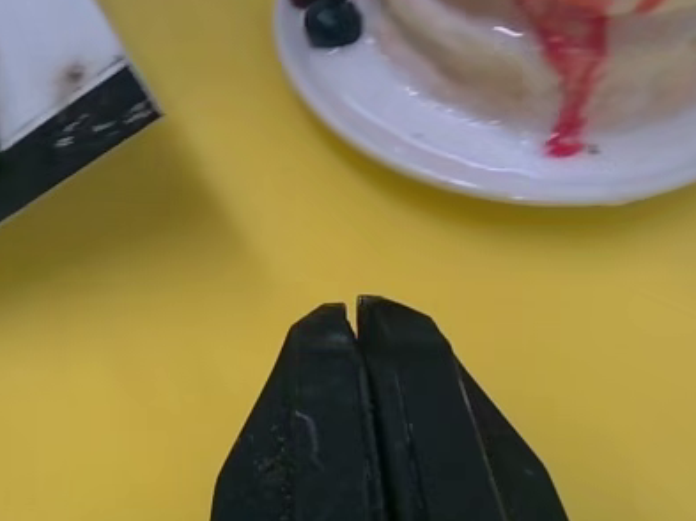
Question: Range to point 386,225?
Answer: Around 15.4cm.

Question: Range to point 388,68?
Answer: Around 15.4cm.

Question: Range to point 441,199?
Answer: Around 15.6cm.

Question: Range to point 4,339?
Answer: Around 13.4cm.

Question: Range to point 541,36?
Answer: Around 12.6cm.

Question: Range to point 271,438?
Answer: Around 6.8cm.

